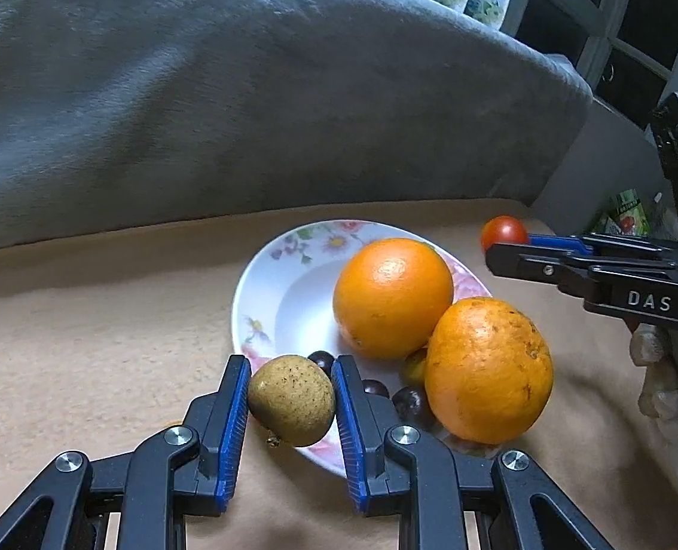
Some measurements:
Query: I'm trying to figure out if pixel (465,204) or pixel (156,312) is closer to the camera. Which?
Result: pixel (156,312)
Query: Can you measure pixel (156,312) to pixel (37,455) (mm)? A rough figure will do.
Result: 109 millimeters
Query: what depth is pixel (388,233) at
Report lengths in mm. A rough figure will do.
Result: 260 millimeters
Query: Tell me the distance between pixel (388,233) and pixel (331,319). Report lengths in mm. A rough figure will do.
Result: 78 millimeters
